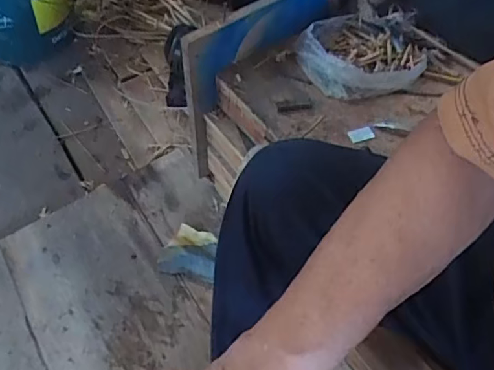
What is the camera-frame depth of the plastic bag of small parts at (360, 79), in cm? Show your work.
Opposite edges: (303, 72), (425, 53)
Physical span across the view ≈ 18.3 cm
Apparent span = √((425 − 303)² + (72 − 53)²) = 123 px
Focal length ≈ 510 px
Depth = focal length × physical span ÷ apparent span = 510 × 18.3 ÷ 123 = 75.9 cm
